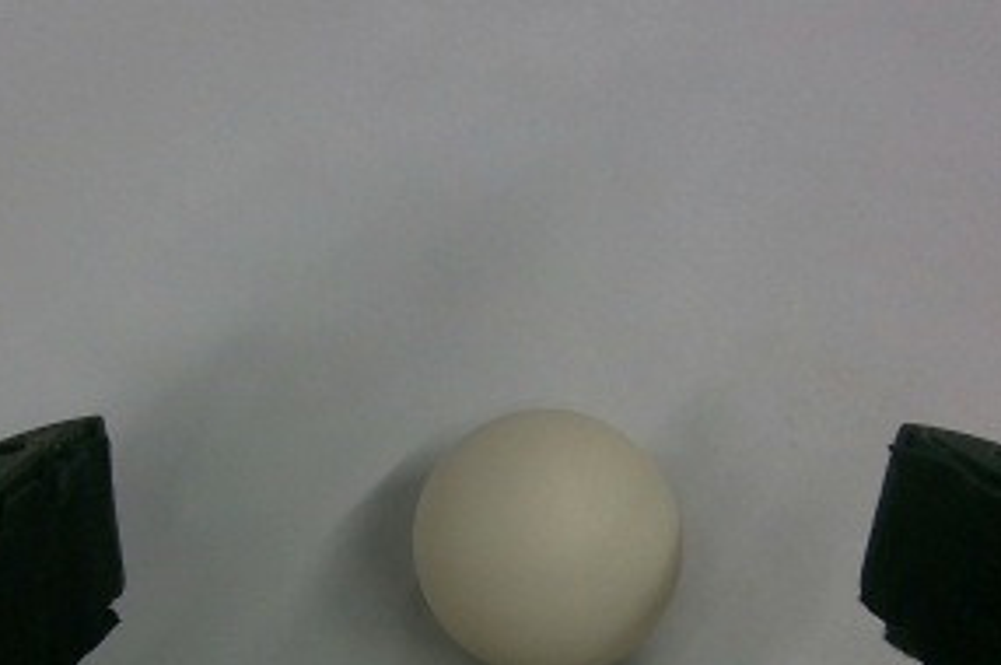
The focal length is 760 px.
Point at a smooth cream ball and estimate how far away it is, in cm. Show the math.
Location: (547, 516)
Edge pixels: (414, 544), (677, 544)
Apparent span = 677 - 414 = 263 px
Actual span ≈ 3.8 cm
Depth = focal length · actual span / apparent span = 760 · 3.8 / 263 = 11.0 cm
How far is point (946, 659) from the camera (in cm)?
7.6
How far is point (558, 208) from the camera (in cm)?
16.1
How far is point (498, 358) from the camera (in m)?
0.149
